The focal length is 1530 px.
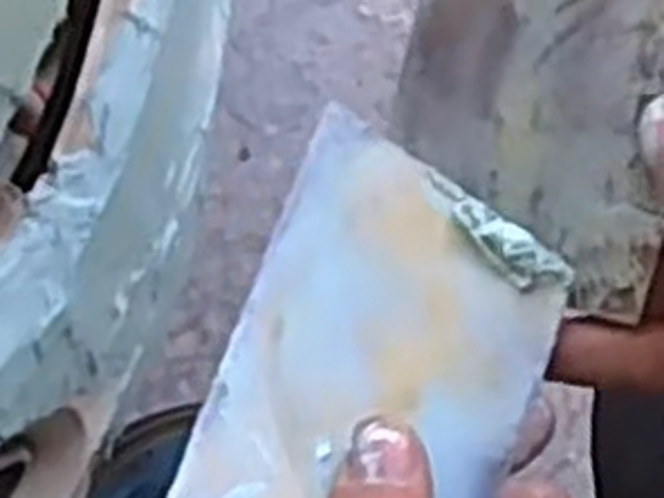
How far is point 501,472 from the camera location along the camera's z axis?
1.235 feet

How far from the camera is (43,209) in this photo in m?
0.49

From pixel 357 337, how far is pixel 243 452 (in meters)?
0.04

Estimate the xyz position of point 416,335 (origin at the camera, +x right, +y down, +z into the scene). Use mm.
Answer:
(21, 21, 381)

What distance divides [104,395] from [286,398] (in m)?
0.20

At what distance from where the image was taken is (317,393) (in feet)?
1.23

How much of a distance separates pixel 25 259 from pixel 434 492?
0.17m

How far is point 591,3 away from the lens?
36.6 centimetres

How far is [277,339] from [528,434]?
67 millimetres

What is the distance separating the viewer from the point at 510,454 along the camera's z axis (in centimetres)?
37.9

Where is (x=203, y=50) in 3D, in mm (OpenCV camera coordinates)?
(-48, -75, 591)

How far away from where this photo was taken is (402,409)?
0.38m

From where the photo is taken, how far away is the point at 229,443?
36.5 centimetres

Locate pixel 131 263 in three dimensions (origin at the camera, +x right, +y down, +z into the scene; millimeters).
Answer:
(-68, 5, 544)

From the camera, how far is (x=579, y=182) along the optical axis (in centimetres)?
38.1

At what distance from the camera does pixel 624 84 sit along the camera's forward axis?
369mm

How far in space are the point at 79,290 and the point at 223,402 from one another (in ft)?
0.49
